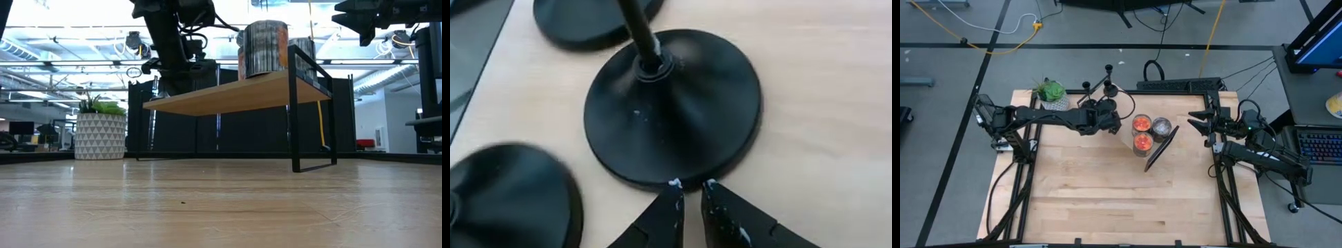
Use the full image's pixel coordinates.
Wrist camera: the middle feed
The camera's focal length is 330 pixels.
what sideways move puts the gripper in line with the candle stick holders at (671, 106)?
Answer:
Left by 5 mm.
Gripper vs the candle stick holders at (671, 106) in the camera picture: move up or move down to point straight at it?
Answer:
Up.
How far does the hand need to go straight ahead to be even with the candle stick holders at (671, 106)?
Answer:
24 mm.
